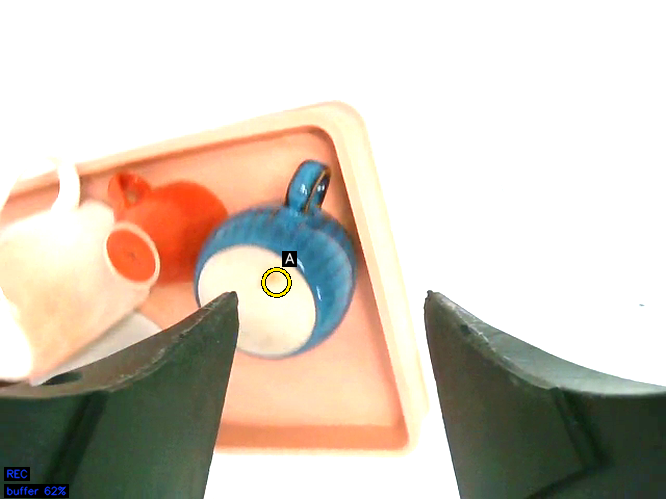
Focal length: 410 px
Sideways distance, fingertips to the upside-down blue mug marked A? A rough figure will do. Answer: About 25 millimeters to the left, I think.
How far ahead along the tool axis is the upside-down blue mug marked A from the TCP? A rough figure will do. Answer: Roughly 31 millimeters.
